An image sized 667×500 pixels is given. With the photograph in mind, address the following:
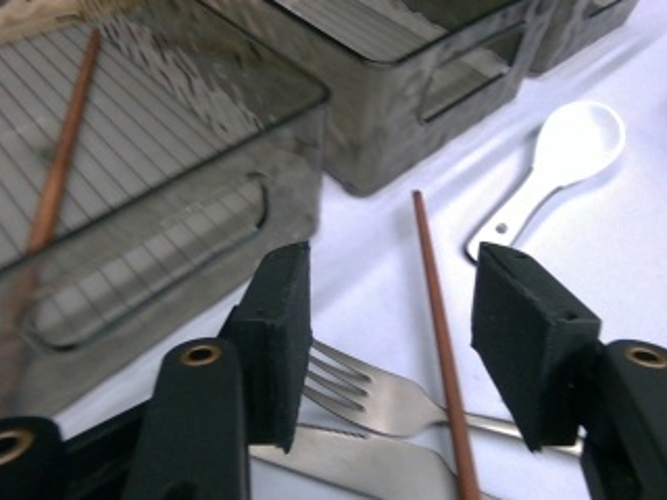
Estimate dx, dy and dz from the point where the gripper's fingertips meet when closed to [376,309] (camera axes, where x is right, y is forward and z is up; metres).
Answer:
(0.004, 0.086, -0.019)

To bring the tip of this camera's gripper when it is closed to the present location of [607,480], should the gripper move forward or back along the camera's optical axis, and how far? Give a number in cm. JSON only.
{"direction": "back", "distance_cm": 4.9}

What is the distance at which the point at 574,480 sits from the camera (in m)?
0.160

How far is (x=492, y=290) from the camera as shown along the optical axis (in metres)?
0.089

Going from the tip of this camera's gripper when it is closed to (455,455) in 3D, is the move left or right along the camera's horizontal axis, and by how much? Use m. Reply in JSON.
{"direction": "right", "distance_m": 0.029}

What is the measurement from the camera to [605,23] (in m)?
0.333

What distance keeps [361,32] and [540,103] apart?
13.7 cm

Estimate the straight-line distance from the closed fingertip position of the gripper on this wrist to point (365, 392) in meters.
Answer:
0.077

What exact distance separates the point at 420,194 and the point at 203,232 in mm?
117

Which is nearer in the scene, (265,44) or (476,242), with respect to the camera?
(265,44)

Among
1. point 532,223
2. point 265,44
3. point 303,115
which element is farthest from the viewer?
point 532,223

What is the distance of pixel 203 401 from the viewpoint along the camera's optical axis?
61 millimetres

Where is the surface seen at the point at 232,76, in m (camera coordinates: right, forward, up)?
(-0.046, 0.208, 0.079)

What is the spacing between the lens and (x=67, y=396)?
0.534ft

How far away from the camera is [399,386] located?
0.177m

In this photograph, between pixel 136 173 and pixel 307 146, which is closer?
pixel 307 146

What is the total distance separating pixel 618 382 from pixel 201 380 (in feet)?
0.193

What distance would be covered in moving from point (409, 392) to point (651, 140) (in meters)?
0.237

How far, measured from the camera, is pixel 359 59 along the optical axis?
0.173 metres

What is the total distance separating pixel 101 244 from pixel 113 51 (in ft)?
0.735

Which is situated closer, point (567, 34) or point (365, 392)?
point (365, 392)

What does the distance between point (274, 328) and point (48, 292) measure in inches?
3.30

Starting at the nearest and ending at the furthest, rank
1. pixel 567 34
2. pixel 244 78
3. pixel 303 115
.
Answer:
pixel 303 115 < pixel 244 78 < pixel 567 34

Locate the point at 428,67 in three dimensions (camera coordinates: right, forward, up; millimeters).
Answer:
(41, 192, 78)

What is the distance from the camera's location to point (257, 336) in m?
0.074

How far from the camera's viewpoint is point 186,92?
0.256 metres

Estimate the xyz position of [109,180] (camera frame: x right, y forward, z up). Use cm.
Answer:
(-11.2, 23.2, 3.5)
